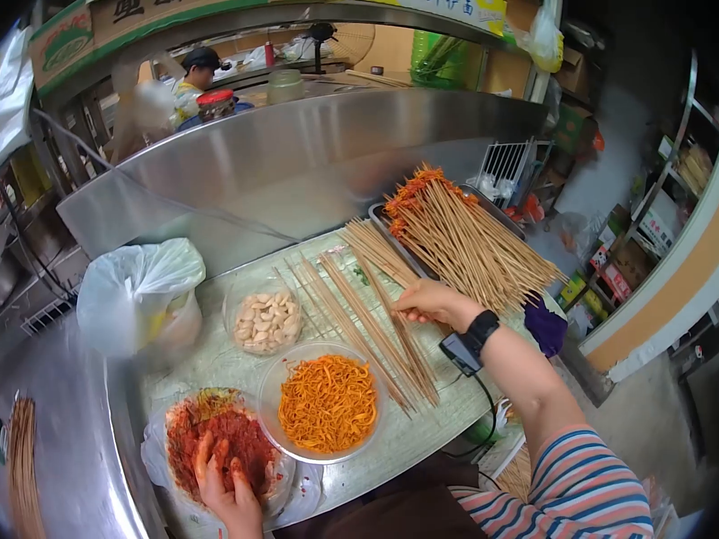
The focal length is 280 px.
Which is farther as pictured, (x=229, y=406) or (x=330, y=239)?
(x=330, y=239)

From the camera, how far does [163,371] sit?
436mm

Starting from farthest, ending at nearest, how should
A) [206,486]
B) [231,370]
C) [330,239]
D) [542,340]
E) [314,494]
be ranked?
[330,239]
[542,340]
[231,370]
[314,494]
[206,486]

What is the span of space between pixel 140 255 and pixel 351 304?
430 millimetres

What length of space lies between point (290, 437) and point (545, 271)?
0.625 m

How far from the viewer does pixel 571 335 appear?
110.2 centimetres

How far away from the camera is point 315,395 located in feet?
1.162

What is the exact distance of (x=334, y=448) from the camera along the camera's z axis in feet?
1.022

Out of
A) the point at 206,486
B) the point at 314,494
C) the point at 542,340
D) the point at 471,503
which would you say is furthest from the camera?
the point at 542,340

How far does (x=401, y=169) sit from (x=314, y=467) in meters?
0.755

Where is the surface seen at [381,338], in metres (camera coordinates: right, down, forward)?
(0.043, 0.131, 0.516)

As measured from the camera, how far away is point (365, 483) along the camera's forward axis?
0.340m

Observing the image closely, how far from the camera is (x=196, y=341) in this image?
18.93 inches

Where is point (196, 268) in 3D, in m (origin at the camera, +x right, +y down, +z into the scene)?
(-0.279, -0.004, 0.416)

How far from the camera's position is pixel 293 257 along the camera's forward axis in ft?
2.092

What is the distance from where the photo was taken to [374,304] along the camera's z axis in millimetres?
565

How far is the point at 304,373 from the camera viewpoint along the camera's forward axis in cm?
37.7

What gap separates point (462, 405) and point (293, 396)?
30.1 centimetres

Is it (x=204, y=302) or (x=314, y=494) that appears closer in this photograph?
(x=314, y=494)

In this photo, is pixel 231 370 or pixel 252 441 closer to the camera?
pixel 252 441

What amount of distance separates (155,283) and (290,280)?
292 mm

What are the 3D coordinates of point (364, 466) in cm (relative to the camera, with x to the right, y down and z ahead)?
(1.2, 31.4, 36.3)

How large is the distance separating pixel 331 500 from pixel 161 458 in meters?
0.302
